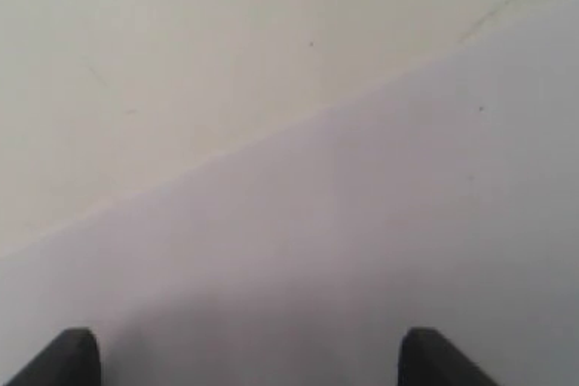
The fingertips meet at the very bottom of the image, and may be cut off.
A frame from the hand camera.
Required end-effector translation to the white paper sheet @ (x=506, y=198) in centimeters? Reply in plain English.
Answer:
The white paper sheet @ (x=506, y=198) is 4.9 cm right, 2.1 cm up and 3.0 cm forward.
